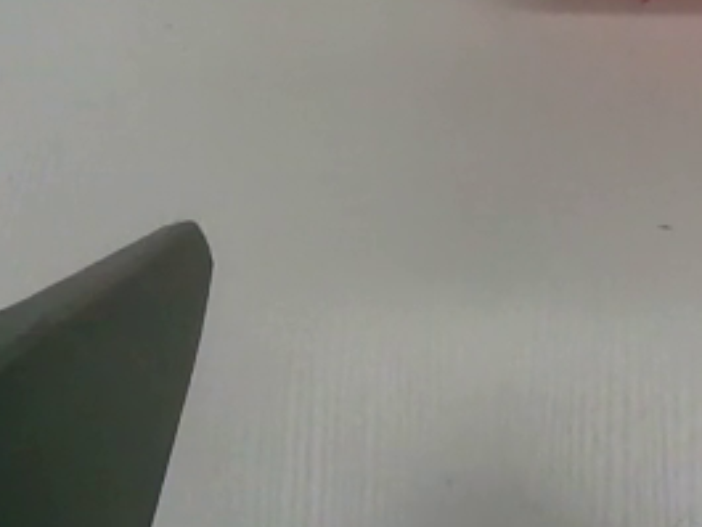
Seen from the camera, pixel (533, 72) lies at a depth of forty centimetres.
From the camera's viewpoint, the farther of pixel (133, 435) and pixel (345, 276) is pixel (345, 276).
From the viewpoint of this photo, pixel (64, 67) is forty-three centimetres away.
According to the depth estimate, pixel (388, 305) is thirty-nine centimetres from the camera.
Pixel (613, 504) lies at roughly thirty-six centimetres from the camera.
